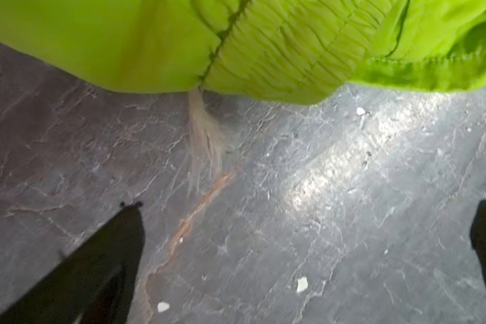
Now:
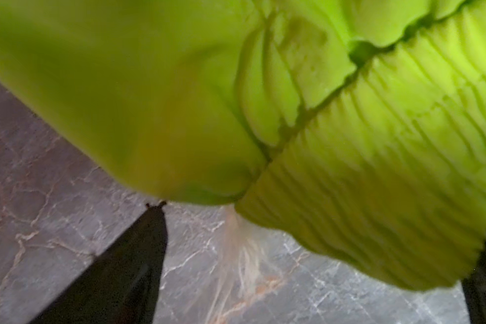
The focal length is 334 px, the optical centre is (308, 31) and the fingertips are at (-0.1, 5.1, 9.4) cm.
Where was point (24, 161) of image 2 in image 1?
out of view
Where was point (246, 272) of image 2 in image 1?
[203, 176]
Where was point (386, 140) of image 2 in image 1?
[294, 3]
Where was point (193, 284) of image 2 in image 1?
[158, 202]
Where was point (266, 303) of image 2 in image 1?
[222, 197]
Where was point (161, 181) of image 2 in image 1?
[149, 80]
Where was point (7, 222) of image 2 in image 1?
out of view
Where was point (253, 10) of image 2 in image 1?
out of view
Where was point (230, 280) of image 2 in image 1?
[190, 187]
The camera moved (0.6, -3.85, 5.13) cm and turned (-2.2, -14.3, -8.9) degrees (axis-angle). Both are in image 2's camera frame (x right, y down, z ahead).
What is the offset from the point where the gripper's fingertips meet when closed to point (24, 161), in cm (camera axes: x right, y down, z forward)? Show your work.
Match in image 1: out of view, so can't triangulate
Depth by eye ≈ 16.5 cm
Right of the camera ≈ -14.1 cm
Down from the camera ≈ 6.0 cm
From the fingertips = (right, down, depth) − fingertips = (-14.1, 6.0, 16.5) − (-0.1, 5.1, 9.4) = (-14.0, 0.9, 7.1) cm
Would closing now pinch that exact spot? no
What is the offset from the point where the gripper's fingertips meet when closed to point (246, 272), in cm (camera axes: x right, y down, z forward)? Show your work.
Match in image 1: (203, 176)
Lens distortion: small
Without the rotation = (203, 176) rotated by (2.2, 14.3, 8.9) degrees = (272, 144)
Disparity in y = 144 − 272 = -128 px
Pixels from centre = 144 − 31 = 113 px
Depth = (focal length × move down − pixels from centre × move ahead) ÷ disparity = (334 × (-3.85) − 113 × 5.13) ÷ (-128) = (-1285.9 − 579.69) ÷ (-128) = -1865.59 ÷ (-128) = 14.6 cm
Right of the camera ≈ -2.7 cm
Down from the camera ≈ 9.9 cm
From the fingertips = (right, down, depth) − fingertips = (-2.7, 9.9, 14.6) − (-0.1, 5.1, 9.4) = (-2.6, 4.8, 5.2) cm
Would closing now pinch that exact spot? no
